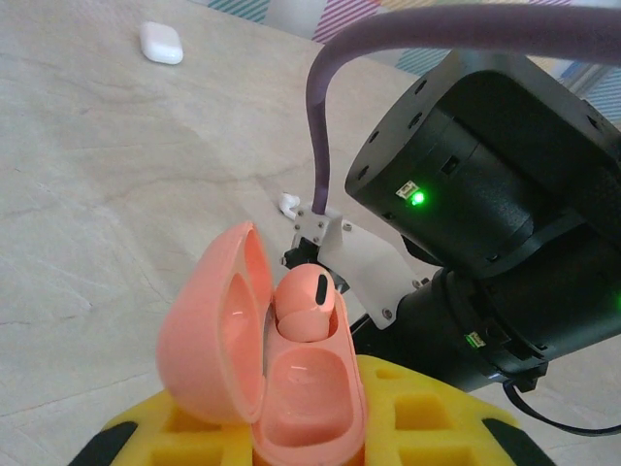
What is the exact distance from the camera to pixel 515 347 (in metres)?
0.156

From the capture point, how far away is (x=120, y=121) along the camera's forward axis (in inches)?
13.94

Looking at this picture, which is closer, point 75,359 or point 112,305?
point 75,359

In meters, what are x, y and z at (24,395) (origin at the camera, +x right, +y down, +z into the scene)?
(-0.154, 0.089, 0.208)

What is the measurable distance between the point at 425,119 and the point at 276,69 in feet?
1.504

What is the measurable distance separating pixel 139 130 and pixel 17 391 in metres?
0.237

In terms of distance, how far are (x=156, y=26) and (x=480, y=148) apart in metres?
0.441

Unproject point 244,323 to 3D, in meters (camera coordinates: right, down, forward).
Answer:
(-0.012, 0.018, 0.077)

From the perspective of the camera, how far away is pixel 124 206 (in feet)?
0.992

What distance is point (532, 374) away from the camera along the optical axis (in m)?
0.167

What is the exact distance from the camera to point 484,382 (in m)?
0.172

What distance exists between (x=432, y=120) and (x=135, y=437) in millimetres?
107

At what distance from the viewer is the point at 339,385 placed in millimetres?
74

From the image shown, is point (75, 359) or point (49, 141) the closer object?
point (75, 359)

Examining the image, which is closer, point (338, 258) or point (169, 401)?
point (169, 401)

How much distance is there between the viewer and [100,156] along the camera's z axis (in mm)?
322

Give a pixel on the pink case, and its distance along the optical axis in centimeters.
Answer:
(209, 331), 5.5 centimeters

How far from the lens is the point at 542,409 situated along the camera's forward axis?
0.346m
